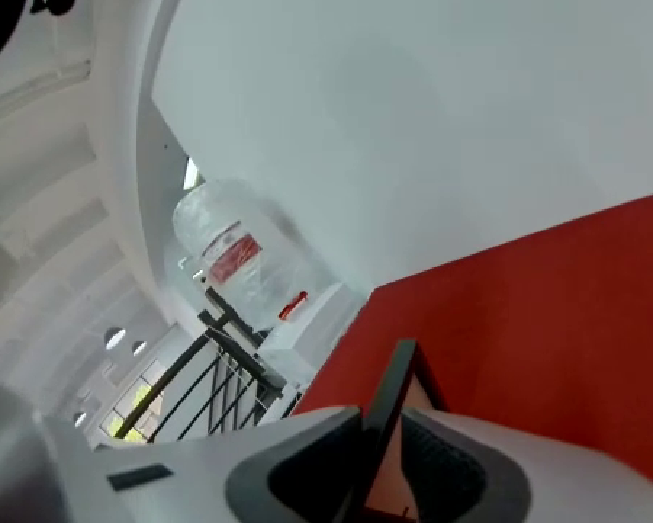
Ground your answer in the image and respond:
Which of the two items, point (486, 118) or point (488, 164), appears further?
point (488, 164)

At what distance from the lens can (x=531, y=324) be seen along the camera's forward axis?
7.85 inches

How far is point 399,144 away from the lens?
0.447 metres

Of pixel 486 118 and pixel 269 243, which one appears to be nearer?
pixel 486 118

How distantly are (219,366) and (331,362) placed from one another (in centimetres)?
305.0

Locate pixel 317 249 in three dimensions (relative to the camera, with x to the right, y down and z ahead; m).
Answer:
(-0.033, -0.043, 0.771)

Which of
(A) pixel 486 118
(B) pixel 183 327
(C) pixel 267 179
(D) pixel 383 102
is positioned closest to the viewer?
(A) pixel 486 118

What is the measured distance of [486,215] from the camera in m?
0.398

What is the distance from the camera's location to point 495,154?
1.105ft

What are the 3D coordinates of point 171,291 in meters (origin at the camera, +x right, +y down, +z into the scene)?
(-3.069, 0.476, 4.039)

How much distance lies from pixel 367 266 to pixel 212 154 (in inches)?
29.93

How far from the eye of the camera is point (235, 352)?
1.982 metres

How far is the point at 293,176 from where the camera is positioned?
67.0 cm

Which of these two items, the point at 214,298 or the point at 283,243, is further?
the point at 214,298

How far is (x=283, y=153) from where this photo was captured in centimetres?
64.7

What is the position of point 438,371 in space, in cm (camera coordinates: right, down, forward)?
(15.6, 15.3, 25.5)

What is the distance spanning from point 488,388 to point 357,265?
0.543 metres

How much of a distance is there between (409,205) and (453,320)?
0.972ft

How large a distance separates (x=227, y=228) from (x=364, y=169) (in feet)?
1.260

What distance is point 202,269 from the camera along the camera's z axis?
0.645 metres

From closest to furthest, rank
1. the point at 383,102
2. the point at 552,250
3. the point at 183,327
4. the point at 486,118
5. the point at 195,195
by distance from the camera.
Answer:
the point at 552,250
the point at 486,118
the point at 383,102
the point at 195,195
the point at 183,327

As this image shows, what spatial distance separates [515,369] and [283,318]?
56.9 centimetres

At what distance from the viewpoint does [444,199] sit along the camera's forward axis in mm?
444
